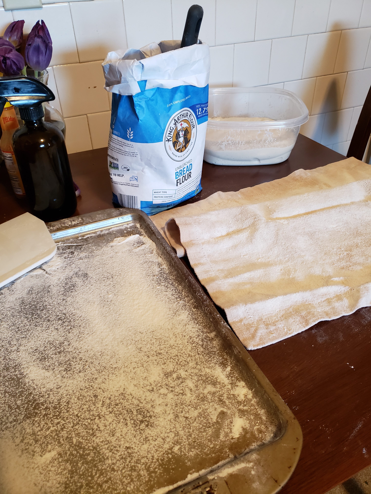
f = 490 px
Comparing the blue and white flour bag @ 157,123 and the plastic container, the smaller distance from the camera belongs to the blue and white flour bag.
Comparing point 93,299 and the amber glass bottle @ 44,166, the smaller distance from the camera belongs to point 93,299.
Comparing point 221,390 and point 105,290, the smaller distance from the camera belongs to point 221,390.
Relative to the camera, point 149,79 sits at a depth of 62.7 cm.
